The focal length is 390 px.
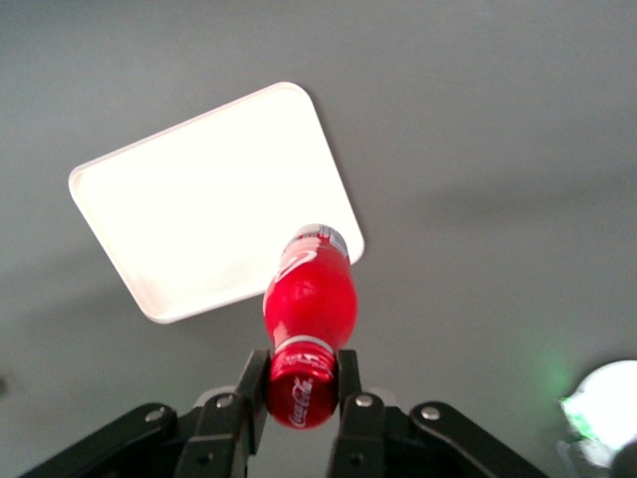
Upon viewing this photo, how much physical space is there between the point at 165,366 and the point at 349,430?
0.642 metres

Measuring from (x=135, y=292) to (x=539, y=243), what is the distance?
606mm

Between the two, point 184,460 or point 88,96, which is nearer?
point 184,460

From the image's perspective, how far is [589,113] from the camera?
483 millimetres

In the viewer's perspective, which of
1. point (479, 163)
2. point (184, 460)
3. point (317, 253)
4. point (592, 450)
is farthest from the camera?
point (592, 450)

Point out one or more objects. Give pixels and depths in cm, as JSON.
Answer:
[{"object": "bottle", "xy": [310, 296], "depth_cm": 19.1}]

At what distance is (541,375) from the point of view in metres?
0.630

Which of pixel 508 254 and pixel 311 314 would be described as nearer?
pixel 311 314

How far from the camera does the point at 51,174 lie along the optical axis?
53.5 centimetres

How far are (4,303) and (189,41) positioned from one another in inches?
20.25

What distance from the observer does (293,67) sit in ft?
1.563

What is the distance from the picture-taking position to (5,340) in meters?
0.640

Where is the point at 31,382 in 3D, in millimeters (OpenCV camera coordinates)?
(-515, 253, 671)

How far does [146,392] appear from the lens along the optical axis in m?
0.670

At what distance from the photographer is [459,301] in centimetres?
58.6

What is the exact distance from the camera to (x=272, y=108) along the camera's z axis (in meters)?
0.493

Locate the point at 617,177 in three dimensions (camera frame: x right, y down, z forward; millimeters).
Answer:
(397, -83, 511)

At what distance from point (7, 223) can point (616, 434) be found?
3.158 feet
